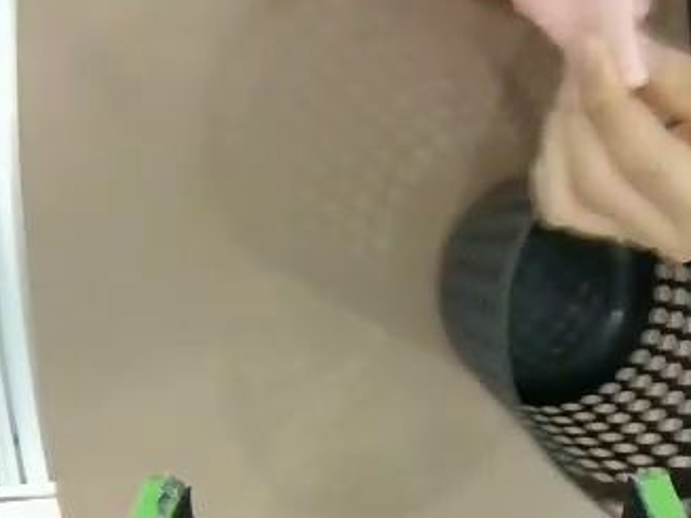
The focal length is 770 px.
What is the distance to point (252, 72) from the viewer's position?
586 millimetres

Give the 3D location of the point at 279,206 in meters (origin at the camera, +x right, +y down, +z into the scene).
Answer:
(-0.052, -0.042, 0.600)

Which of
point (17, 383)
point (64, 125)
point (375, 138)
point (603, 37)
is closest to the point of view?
point (603, 37)

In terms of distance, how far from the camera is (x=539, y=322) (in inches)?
25.80

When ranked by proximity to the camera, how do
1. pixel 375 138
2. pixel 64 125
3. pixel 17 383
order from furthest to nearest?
pixel 17 383, pixel 375 138, pixel 64 125

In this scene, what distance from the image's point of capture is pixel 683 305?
60.3 cm

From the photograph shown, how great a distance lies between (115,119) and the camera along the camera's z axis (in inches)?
22.34

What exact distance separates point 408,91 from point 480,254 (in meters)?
0.17

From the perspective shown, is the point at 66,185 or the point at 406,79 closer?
the point at 66,185

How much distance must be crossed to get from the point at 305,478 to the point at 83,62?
38.4cm

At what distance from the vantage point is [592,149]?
0.30 meters

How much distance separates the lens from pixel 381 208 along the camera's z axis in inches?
24.33

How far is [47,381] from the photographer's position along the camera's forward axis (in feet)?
1.89

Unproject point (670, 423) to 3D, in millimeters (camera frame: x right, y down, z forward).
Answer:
(254, 128, 551)

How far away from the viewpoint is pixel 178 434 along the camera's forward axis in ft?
1.97

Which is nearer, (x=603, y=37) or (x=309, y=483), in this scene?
(x=603, y=37)

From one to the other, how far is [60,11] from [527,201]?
1.249 ft

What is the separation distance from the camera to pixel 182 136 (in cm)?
58.0

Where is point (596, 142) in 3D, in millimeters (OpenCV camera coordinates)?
(102, -48, 298)

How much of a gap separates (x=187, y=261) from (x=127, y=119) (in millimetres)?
120

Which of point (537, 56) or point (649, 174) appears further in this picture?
point (537, 56)

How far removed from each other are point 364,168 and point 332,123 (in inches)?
1.73

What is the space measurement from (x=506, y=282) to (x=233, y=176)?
0.805 ft
